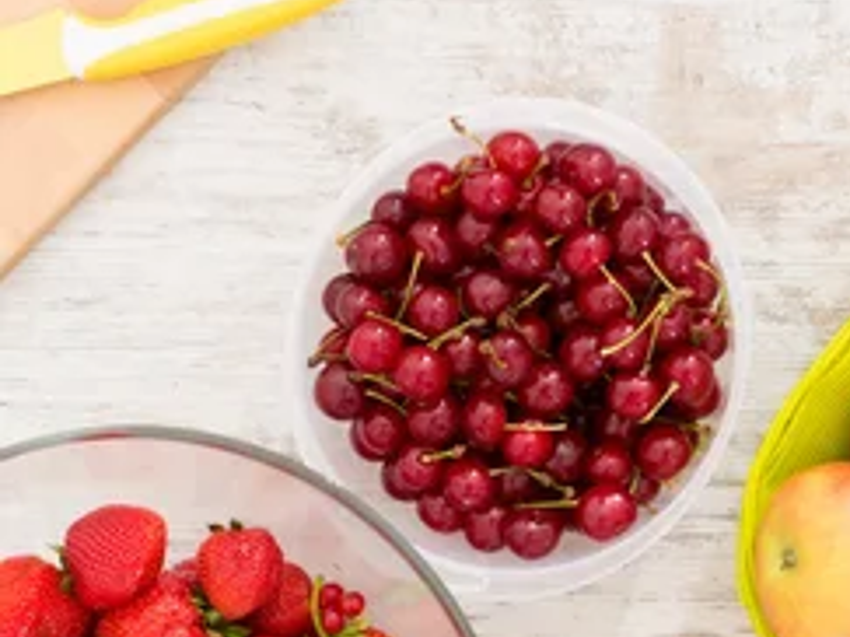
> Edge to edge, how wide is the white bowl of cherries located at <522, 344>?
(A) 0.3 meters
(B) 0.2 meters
(B) 0.2 meters
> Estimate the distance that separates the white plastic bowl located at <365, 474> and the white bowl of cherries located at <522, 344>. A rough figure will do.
0.1 meters
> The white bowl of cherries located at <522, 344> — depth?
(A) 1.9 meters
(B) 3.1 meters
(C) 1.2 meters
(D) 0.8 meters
(C) 1.2 meters
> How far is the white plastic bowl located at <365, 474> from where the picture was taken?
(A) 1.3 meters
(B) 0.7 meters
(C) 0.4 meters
(A) 1.3 meters
